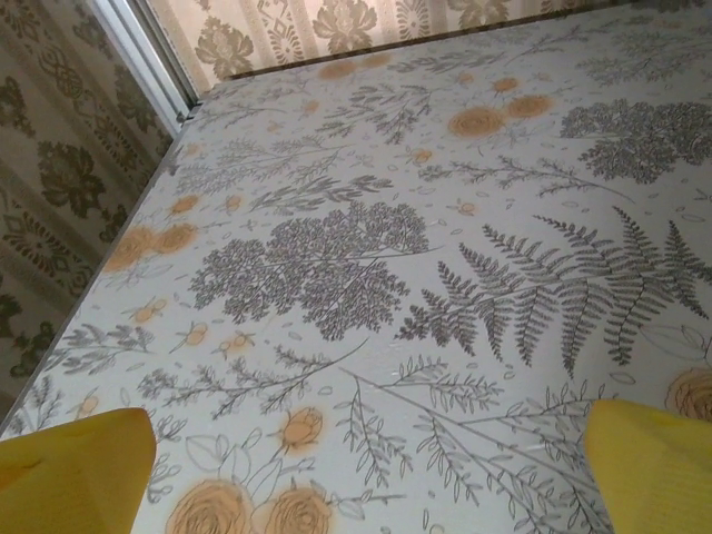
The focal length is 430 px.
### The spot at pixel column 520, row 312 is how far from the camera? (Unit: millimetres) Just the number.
217

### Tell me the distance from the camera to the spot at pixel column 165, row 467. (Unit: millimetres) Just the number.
207

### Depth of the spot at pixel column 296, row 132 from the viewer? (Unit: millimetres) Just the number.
379

